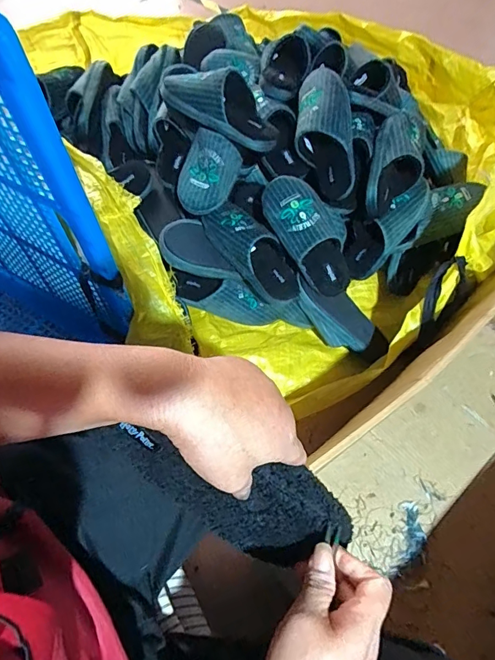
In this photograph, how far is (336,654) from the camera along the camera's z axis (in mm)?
273

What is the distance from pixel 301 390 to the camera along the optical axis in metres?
0.909

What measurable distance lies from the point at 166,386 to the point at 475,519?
78.8cm

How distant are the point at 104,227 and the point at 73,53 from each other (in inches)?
24.19

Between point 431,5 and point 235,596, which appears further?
point 431,5

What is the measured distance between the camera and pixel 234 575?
744mm

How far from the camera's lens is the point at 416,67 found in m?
1.234

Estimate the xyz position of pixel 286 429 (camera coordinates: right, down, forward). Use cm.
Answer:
(2.8, 7.0, 30.2)

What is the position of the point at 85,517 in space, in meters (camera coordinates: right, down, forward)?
(-0.146, 0.169, 0.385)

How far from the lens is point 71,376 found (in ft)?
0.882

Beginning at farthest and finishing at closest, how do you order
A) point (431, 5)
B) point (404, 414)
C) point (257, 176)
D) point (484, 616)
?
point (431, 5) → point (257, 176) → point (404, 414) → point (484, 616)

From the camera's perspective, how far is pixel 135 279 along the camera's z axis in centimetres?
81.3

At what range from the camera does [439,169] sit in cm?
105.7

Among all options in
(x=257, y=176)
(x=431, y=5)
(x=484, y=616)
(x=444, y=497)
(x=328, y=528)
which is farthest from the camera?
(x=431, y=5)

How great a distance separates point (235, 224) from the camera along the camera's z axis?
0.848 m

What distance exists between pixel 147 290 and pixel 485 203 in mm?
638

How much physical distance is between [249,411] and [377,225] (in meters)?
0.743

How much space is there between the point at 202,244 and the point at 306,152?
0.285 metres

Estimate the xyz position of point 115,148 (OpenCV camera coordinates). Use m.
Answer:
(-0.306, -0.420, 0.989)

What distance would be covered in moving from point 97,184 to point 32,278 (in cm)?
24.5

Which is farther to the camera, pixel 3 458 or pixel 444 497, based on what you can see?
pixel 444 497

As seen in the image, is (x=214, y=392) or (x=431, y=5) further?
(x=431, y=5)

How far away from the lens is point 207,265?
2.847ft
